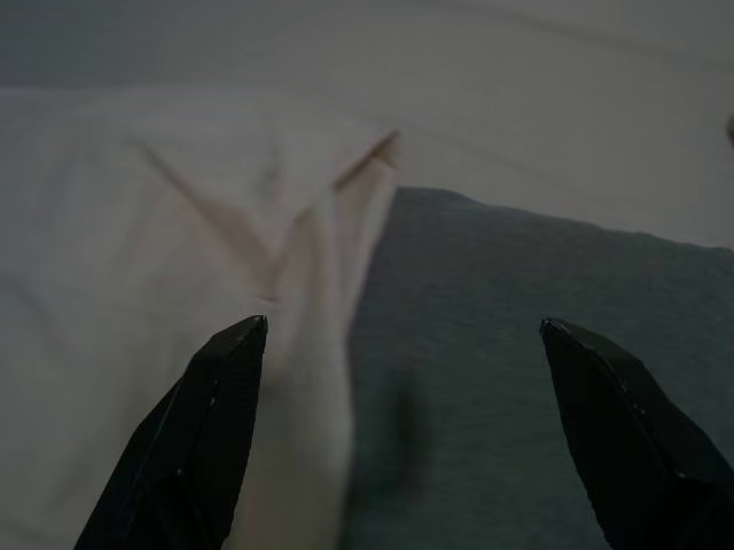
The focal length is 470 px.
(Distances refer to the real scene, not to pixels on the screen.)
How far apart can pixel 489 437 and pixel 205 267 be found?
0.154 m

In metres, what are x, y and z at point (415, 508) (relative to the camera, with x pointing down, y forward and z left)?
(0.110, 0.216, -0.022)

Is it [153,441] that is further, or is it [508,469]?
[508,469]

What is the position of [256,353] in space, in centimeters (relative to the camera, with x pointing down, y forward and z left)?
(1.9, 10.4, 2.5)

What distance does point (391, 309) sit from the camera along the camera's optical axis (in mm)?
247

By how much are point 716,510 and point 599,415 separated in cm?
2.2

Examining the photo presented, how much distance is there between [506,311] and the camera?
254 mm

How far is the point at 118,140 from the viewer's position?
8.03 inches

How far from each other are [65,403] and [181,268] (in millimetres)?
63

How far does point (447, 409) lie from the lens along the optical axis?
0.228 meters

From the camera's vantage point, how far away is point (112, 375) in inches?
6.77

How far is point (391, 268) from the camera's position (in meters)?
0.259

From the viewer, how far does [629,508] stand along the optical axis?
0.075 m

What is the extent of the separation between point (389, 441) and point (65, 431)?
132mm

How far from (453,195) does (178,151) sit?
0.569 ft

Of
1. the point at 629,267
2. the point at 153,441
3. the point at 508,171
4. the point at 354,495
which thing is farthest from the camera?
the point at 508,171

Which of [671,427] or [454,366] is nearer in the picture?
[671,427]

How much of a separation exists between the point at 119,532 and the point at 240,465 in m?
0.030

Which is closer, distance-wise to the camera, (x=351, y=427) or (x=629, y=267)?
(x=351, y=427)

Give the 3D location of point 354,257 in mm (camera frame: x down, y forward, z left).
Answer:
(-7, 252, 7)

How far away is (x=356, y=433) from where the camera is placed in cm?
22.0

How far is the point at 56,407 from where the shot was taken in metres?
0.162

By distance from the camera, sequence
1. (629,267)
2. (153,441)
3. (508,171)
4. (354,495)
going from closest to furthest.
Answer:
(153,441) < (354,495) < (629,267) < (508,171)
